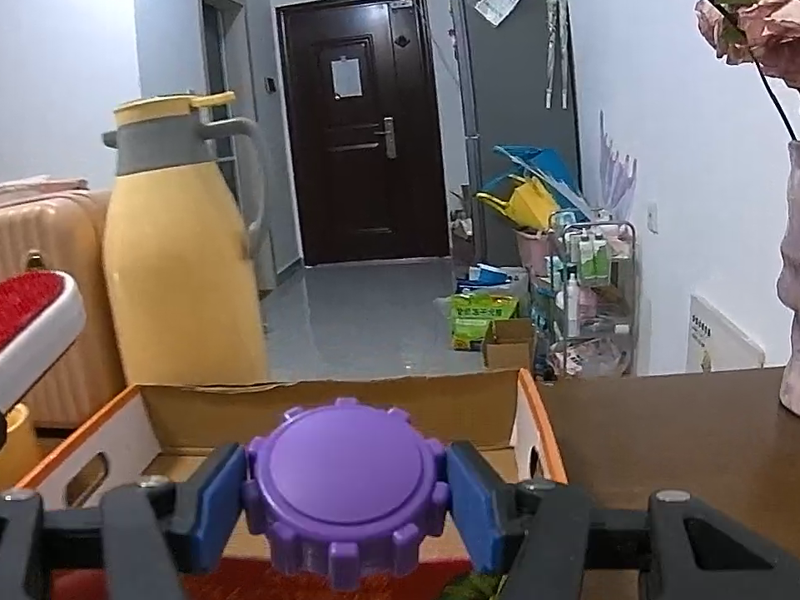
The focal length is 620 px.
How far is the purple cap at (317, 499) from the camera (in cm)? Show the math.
True size ~ 4.3 cm
Endpoints: (247, 516), (444, 470)
Size in pixels = sqrt((444 - 247)**2 + (516 - 470)**2) = 202 px
Depth = focal length * true size / size in pixels = 620 * 4.3 / 202 = 13.2 cm
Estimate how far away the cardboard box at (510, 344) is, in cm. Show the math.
True size ~ 18.0 cm
Endpoints: (484, 343), (534, 345)
Size in pixels = sqrt((534 - 484)**2 + (345 - 343)**2) = 50 px
Depth = focal length * true size / size in pixels = 620 * 18.0 / 50 = 223.2 cm
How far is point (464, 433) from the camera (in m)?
0.484
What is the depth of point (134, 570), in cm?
7.0
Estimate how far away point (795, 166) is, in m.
0.415
